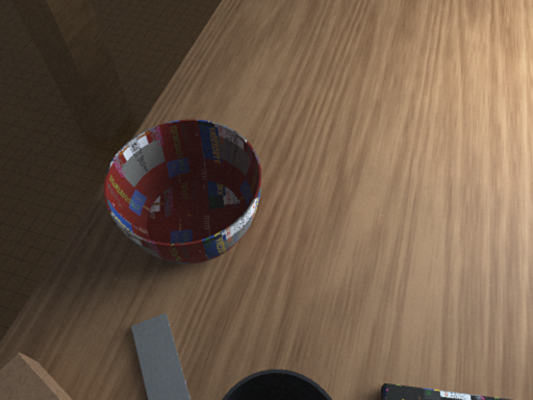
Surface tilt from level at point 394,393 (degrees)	0
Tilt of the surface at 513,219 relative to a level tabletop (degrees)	0
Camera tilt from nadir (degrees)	34
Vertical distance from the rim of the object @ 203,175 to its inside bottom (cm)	7.7
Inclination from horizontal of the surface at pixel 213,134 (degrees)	85
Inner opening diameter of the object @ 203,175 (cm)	14.4
